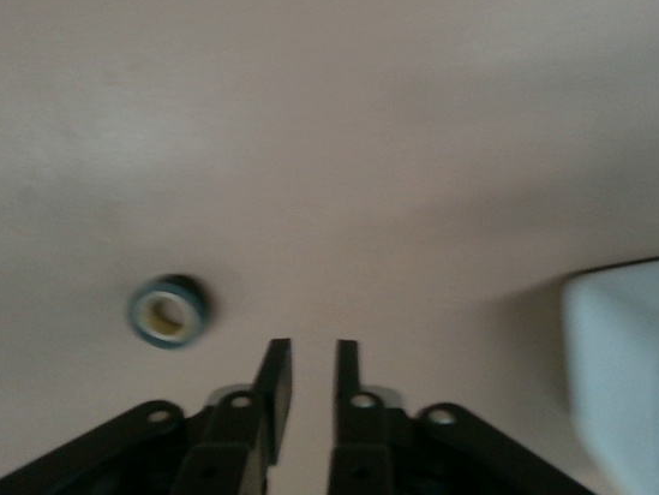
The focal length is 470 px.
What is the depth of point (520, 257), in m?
0.339
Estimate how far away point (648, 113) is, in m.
0.319
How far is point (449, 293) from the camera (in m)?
0.344
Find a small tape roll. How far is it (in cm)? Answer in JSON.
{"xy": [169, 311], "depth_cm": 34.2}
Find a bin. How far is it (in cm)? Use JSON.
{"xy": [651, 364], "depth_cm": 23.9}
